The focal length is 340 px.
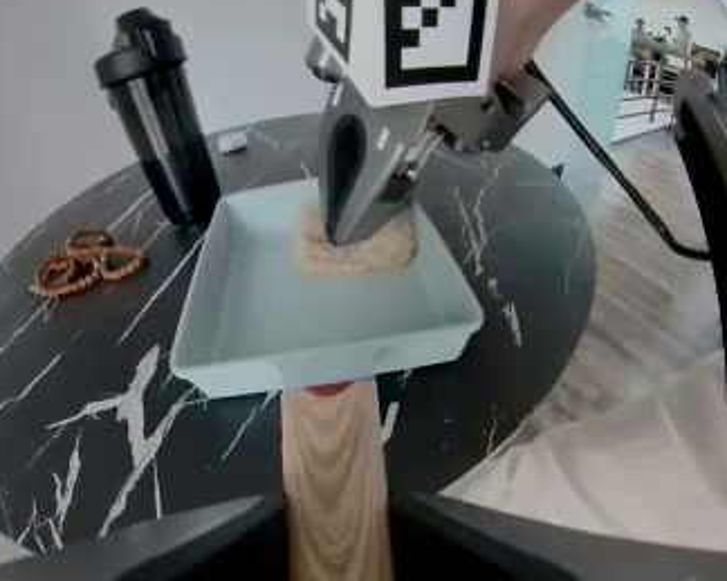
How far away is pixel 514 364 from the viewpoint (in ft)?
0.60

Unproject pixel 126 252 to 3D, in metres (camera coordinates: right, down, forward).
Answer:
(-0.244, -0.044, 0.305)

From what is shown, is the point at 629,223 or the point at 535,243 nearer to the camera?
the point at 535,243

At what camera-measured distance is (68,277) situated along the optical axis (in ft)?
0.94

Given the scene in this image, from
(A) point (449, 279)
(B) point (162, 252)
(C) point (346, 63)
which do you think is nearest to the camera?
(C) point (346, 63)

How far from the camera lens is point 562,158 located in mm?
1589

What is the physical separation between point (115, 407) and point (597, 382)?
3.830 feet

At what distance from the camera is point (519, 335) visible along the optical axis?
0.20 meters

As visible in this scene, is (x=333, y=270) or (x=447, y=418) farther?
(x=333, y=270)

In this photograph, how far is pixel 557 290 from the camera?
226 millimetres

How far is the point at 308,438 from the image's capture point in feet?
0.35

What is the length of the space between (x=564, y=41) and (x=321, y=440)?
181.0 cm

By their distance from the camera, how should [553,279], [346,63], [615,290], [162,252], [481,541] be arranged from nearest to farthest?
[481,541] < [346,63] < [553,279] < [162,252] < [615,290]

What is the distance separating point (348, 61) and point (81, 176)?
3.008 ft

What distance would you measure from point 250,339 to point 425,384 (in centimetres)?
11.2

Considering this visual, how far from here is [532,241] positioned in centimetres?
27.0

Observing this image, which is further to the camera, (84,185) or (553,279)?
(84,185)

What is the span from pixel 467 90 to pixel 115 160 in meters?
0.92

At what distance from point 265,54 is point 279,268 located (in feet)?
2.71

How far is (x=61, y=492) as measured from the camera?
0.427ft

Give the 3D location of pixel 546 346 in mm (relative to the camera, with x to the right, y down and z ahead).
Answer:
(111, 32, 191)

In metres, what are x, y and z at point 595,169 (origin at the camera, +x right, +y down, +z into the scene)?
(1.372, -0.737, 1.779)

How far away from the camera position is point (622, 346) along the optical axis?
100.0 centimetres
